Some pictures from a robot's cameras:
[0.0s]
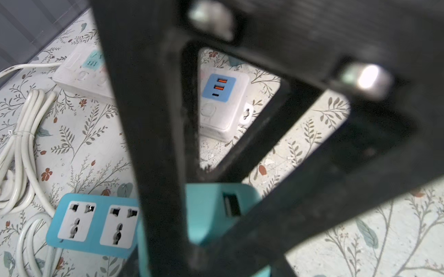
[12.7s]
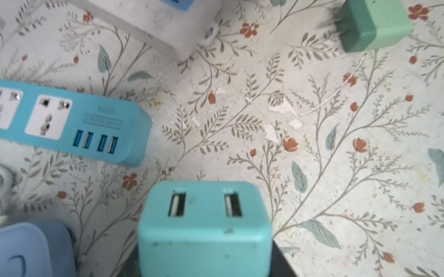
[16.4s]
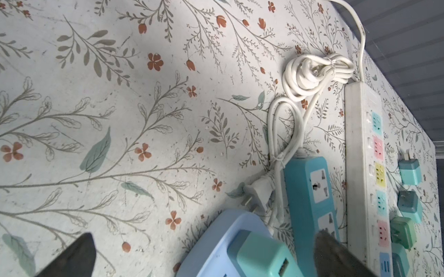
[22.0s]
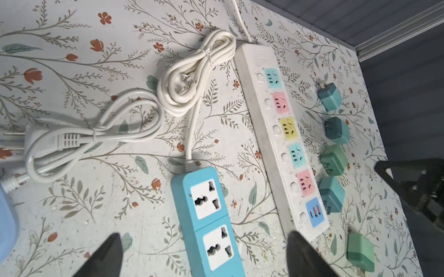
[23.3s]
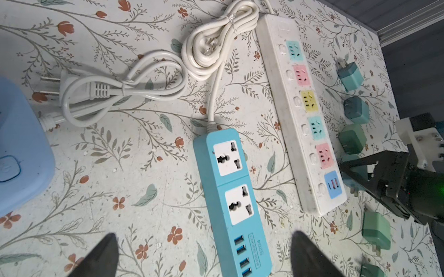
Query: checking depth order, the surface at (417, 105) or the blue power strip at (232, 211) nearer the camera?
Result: blue power strip at (232, 211)
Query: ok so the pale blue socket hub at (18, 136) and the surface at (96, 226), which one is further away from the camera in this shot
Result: surface at (96, 226)
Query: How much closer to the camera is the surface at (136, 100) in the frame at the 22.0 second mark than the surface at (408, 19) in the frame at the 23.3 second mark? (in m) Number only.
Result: 0.422
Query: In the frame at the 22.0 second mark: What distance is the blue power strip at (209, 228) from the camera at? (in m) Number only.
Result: 0.264
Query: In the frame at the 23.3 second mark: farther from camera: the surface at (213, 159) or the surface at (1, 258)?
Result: surface at (213, 159)
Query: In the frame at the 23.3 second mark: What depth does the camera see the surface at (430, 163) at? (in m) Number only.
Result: 0.389
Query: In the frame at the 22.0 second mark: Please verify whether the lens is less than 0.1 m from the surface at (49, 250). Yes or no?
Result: no
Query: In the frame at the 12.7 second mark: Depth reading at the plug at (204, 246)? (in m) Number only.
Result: 0.069
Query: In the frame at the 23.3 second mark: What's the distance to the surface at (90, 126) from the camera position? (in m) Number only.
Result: 0.220
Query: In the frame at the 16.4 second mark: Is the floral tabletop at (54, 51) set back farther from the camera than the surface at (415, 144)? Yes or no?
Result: no
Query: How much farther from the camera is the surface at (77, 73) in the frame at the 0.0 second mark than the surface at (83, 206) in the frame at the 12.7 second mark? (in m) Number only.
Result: 0.128
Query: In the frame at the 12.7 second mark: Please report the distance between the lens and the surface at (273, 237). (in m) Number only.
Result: 0.193
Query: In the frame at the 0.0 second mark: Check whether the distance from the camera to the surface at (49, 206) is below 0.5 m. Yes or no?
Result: yes
